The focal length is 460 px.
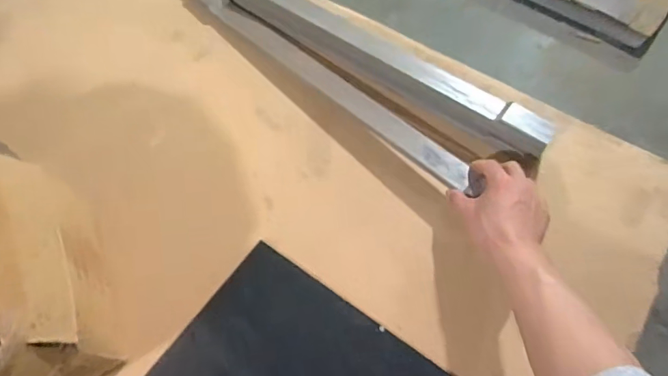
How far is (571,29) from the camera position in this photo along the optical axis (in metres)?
1.928

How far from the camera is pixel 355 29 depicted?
0.763 m

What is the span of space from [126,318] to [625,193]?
0.675m

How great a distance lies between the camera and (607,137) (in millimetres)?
684

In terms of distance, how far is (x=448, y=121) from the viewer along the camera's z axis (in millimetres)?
701

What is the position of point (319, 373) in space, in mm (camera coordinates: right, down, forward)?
(-16, 218, 548)

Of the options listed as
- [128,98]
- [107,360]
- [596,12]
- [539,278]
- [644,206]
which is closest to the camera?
[539,278]

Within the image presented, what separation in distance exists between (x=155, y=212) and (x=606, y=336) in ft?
1.843

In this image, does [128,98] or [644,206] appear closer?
[644,206]

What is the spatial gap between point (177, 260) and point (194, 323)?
94mm

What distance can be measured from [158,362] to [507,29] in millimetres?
1967

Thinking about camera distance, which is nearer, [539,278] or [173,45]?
[539,278]

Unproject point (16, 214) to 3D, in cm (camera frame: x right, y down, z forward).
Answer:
(-32.1, 2.6, 46.7)

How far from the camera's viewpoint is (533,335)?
0.429 meters

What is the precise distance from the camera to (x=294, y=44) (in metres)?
0.778

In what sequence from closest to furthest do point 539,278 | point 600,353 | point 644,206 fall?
point 600,353 < point 539,278 < point 644,206

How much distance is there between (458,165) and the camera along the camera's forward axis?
0.620m

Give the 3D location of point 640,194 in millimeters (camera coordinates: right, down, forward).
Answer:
(417, 9, 629)

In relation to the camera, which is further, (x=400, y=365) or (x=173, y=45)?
(x=173, y=45)

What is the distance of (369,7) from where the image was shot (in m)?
2.071

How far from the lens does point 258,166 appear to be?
678 mm

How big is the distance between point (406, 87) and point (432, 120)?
6.4cm

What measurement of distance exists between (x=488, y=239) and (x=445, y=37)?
1735mm
